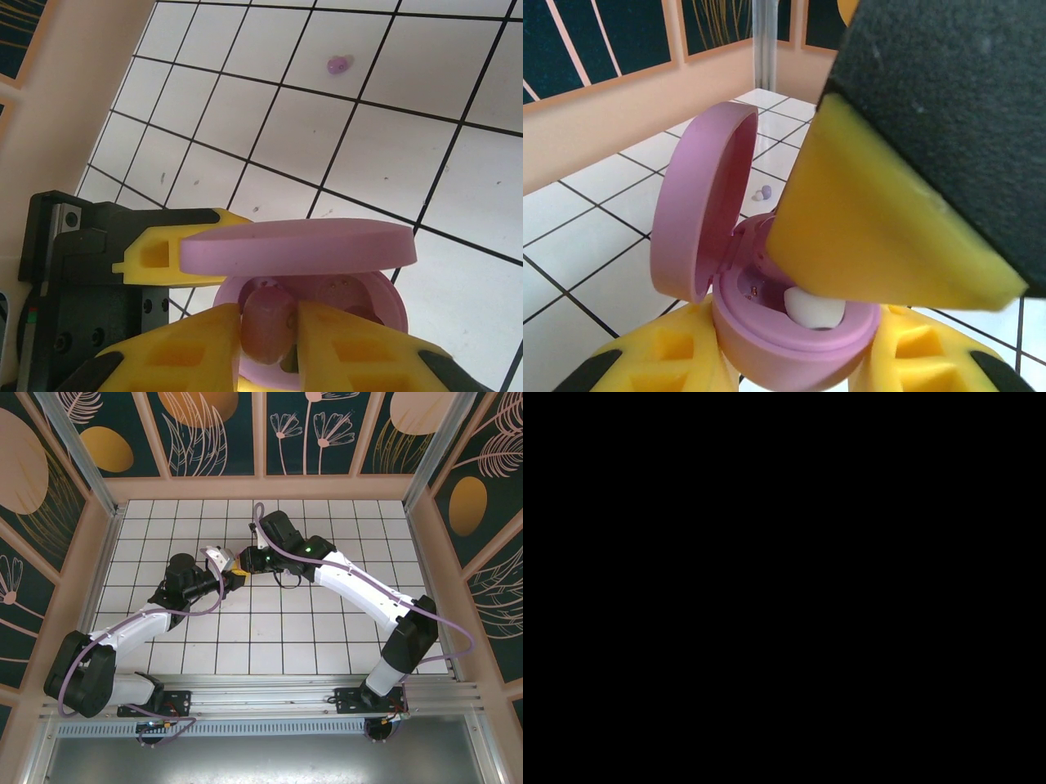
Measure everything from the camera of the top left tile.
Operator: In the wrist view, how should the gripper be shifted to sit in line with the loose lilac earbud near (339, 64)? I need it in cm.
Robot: right 8.2; up 4.8
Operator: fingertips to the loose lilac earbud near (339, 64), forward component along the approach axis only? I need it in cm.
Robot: 30.9
